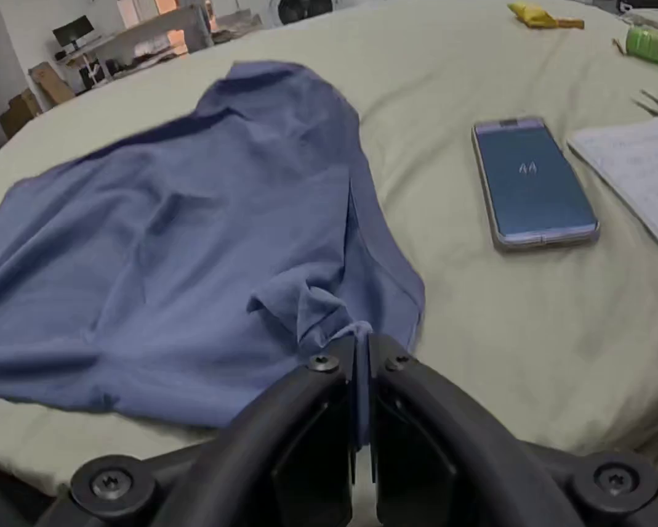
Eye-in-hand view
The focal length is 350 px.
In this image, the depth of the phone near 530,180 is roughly 22 cm.
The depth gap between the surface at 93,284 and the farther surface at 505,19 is 25 cm.
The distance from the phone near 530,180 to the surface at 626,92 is 24 cm.
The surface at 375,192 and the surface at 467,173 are 8 cm apart.
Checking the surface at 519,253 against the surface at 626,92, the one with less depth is the surface at 519,253.
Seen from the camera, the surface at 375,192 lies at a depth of 26 cm.
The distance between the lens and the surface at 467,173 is 26 cm.
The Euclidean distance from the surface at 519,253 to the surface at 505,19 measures 62 cm.
